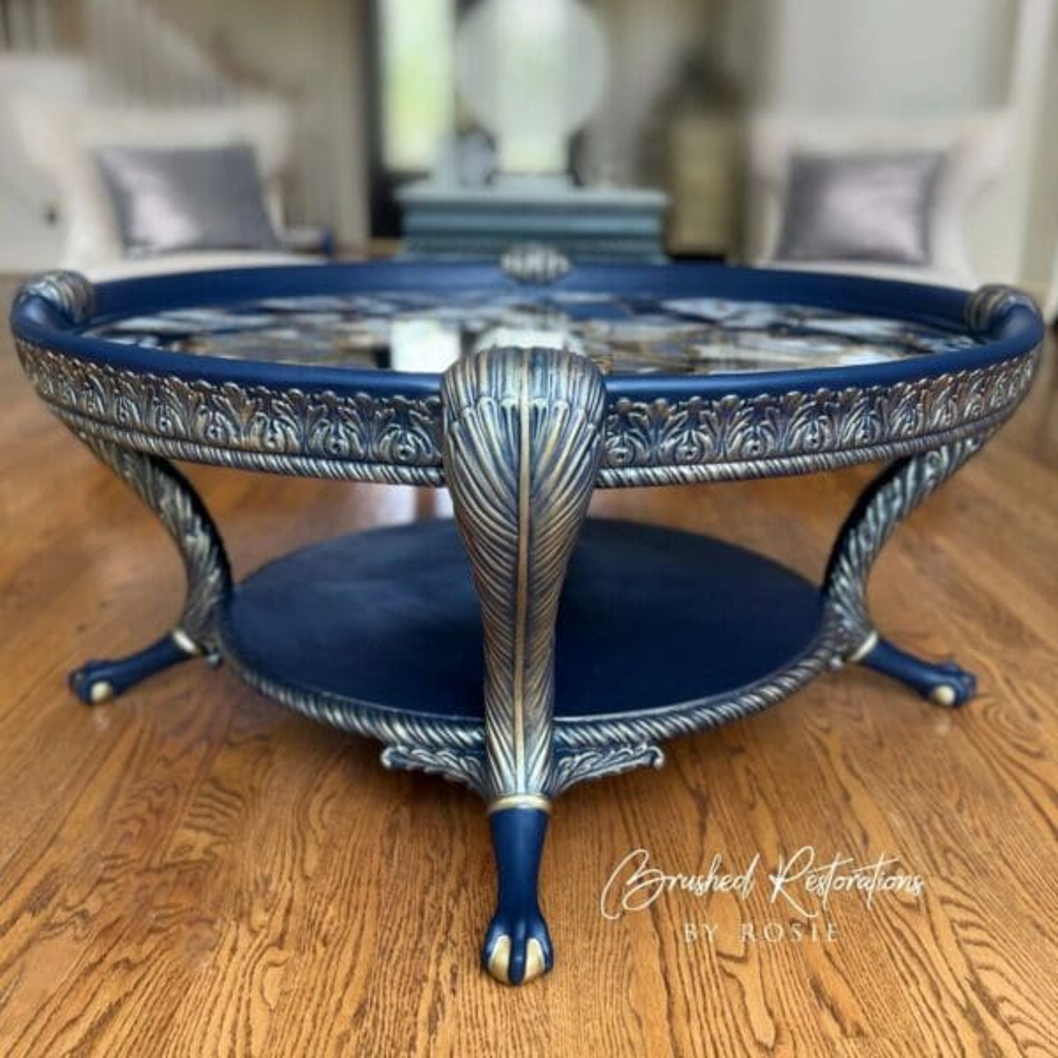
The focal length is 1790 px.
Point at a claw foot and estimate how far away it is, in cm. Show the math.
Position in the image: (517, 898)
Endpoints: (515, 983), (519, 808)
Size in the image = √((519 − 515)² + (983 − 808)²) = 175 px
Actual size ≈ 15.1 cm
Distance = focal length × actual size / size in the image = 1790 × 15.1 / 175 = 154.5 cm
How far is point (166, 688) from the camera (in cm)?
202.8
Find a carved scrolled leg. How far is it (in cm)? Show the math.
Position in the image: (517, 593)
Endpoints: (517, 979), (522, 350)
Size in the image = √((522 − 517)² + (979 − 350)²) = 629 px
Actual size ≈ 51.3 cm
Distance = focal length × actual size / size in the image = 1790 × 51.3 / 629 = 146.0 cm
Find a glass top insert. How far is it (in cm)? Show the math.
Position in the image: (545, 327)
Endpoints: (101, 327), (976, 341)
Size in the image = √((976 − 101)² + (341 − 327)²) = 875 px
Actual size ≈ 91.9 cm
Distance = focal length × actual size / size in the image = 1790 × 91.9 / 875 = 188.0 cm
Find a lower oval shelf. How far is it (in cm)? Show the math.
Position in the image: (603, 626)
Endpoints: (223, 632), (820, 621)
Size in the image = √((820 − 223)² + (632 − 621)²) = 597 px
Actual size ≈ 62.8 cm
Distance = focal length × actual size / size in the image = 1790 × 62.8 / 597 = 188.3 cm
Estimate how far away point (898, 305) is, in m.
2.012
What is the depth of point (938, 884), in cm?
165.9
